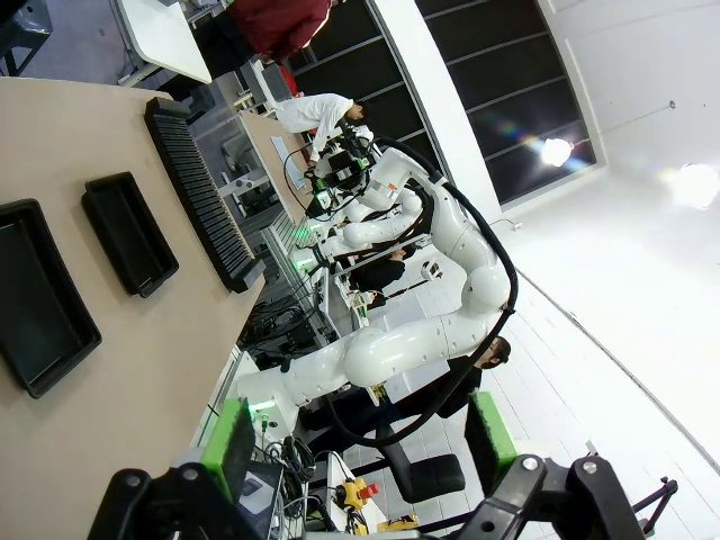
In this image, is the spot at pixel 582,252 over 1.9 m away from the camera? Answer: yes
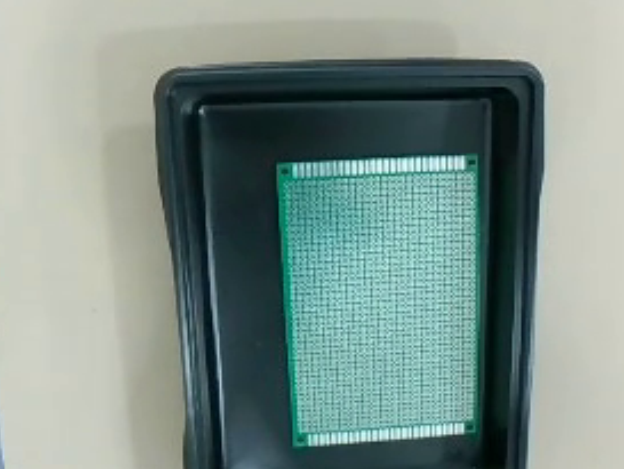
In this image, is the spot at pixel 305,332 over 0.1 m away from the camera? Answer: yes
